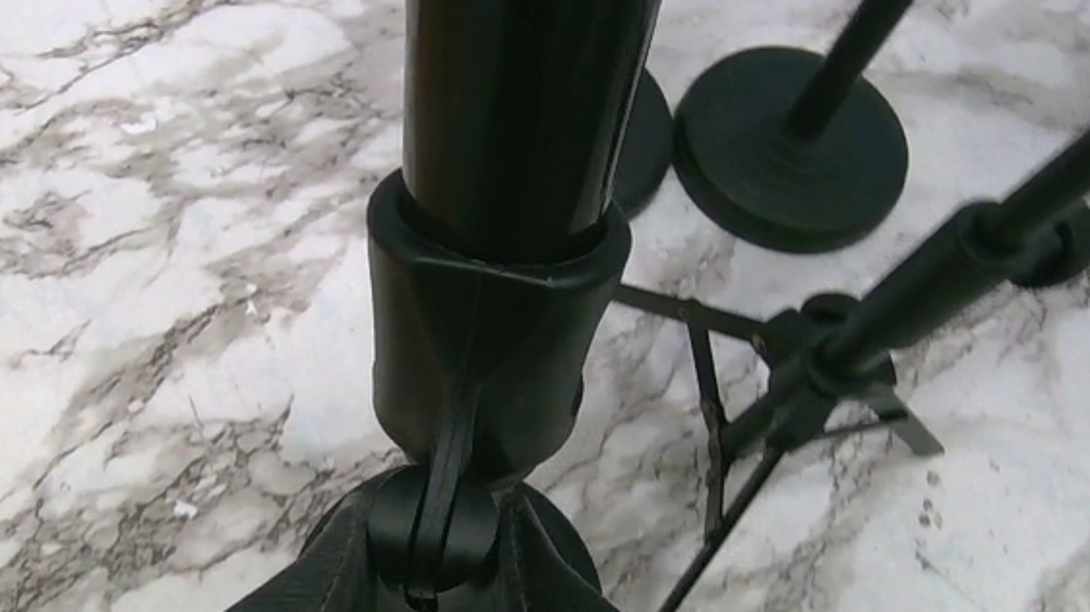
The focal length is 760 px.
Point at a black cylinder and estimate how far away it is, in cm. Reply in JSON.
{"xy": [529, 35], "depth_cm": 8.8}
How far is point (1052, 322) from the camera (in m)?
0.339
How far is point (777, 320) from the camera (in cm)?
23.1
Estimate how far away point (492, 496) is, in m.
0.132
